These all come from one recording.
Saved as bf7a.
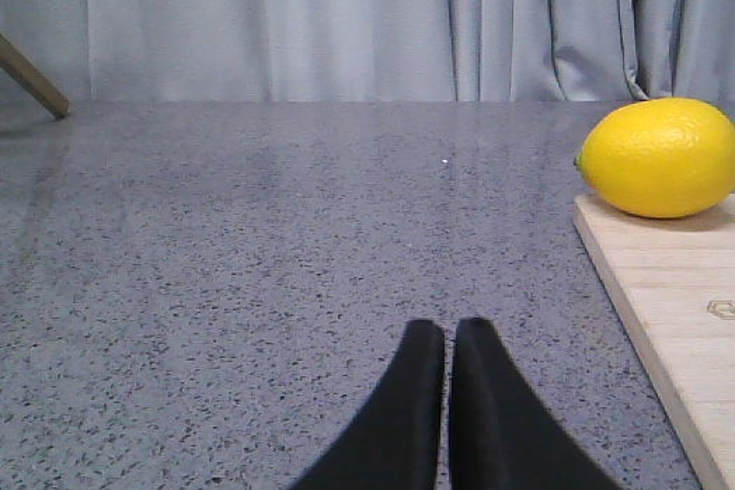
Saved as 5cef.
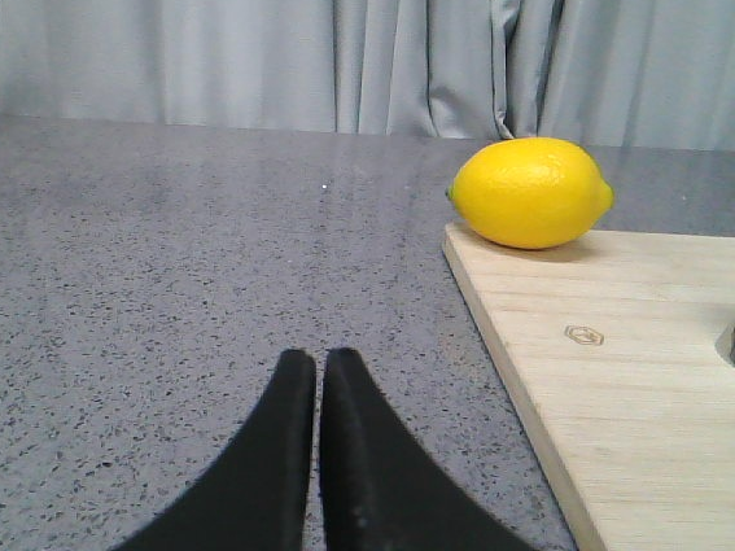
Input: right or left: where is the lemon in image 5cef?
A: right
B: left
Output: A
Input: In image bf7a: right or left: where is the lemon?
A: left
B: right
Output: B
